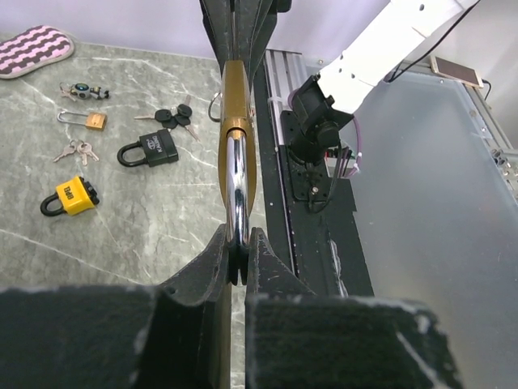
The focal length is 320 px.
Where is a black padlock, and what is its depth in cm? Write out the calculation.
Location: (159, 147)
Edge pixels: (119, 161), (174, 143)
Apparent size = √((174 − 119)² + (161 − 143)²) = 58 px
Physical size ≈ 9.0 cm
Depth = focal length × physical size / apparent size = 320 × 9.0 / 58 = 49.7 cm
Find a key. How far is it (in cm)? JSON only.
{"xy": [69, 150], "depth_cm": 48.8}
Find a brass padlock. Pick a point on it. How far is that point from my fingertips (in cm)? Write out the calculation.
Where the fingertips would meet: pixel (245, 234), depth ≈ 14.9 cm
Brass padlock: pixel (95, 119), depth ≈ 51.5 cm
Ahead = object depth − fingertip depth = 51.5 − 14.9 = 36.6 cm
Right of the fingertips ≈ -26.0 cm
Down from the fingertips ≈ -14.4 cm
Total distance = √(ahead² + right² + down²) = √(36.6² + (-26.0)² + (-14.4)²) = 47.1 cm
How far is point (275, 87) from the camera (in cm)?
66.0
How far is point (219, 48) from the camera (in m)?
0.175
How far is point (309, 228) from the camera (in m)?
0.510
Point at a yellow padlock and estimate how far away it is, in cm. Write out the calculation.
Location: (76, 194)
Edge pixels: (59, 184), (75, 214)
Apparent size = √((75 − 59)² + (214 − 184)²) = 34 px
Physical size ≈ 4.6 cm
Depth = focal length × physical size / apparent size = 320 × 4.6 / 34 = 43.3 cm
